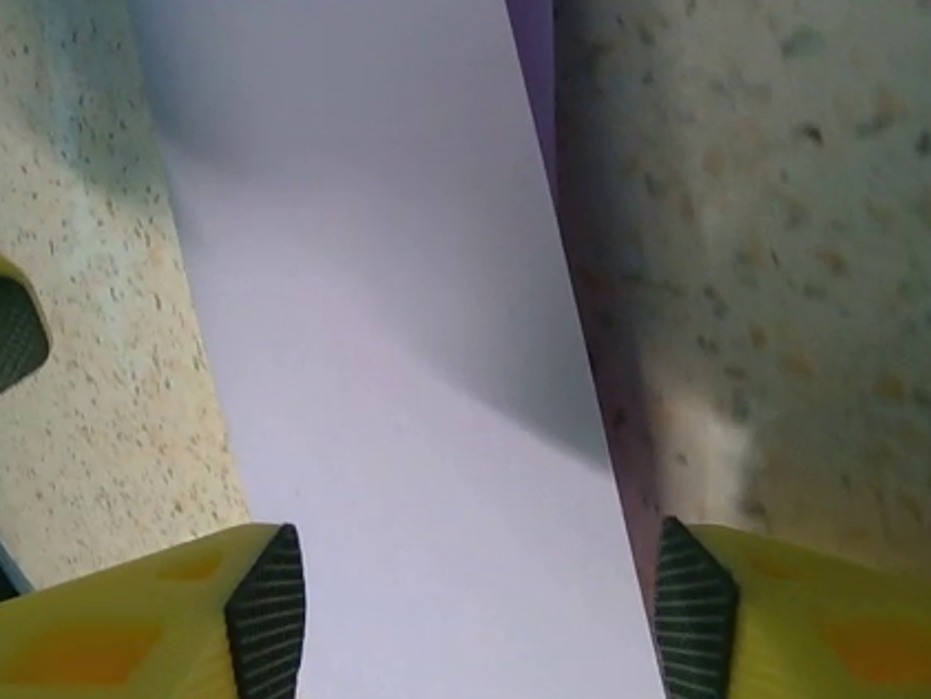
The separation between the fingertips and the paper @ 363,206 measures 5.6cm.
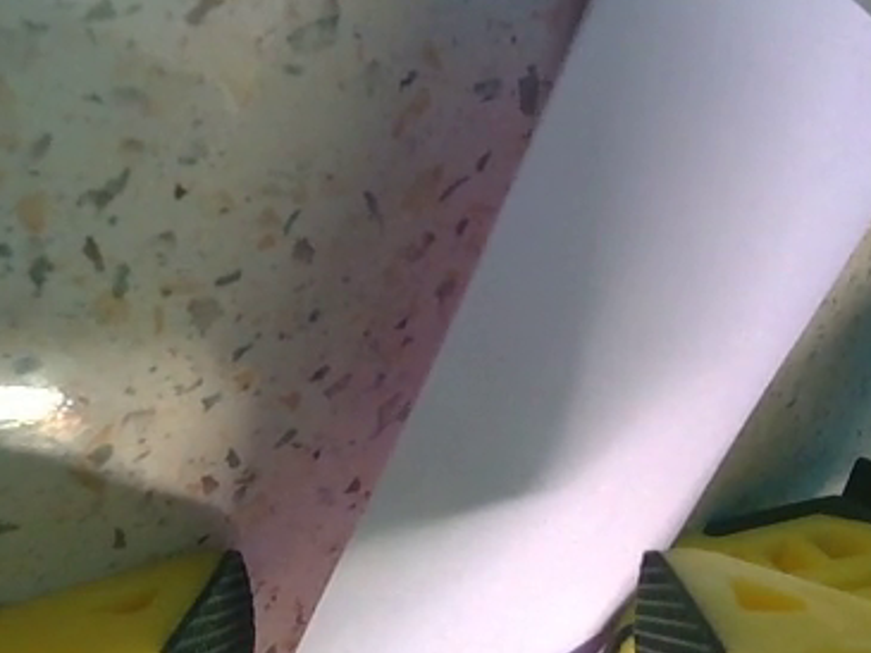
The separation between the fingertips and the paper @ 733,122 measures 7.0cm.
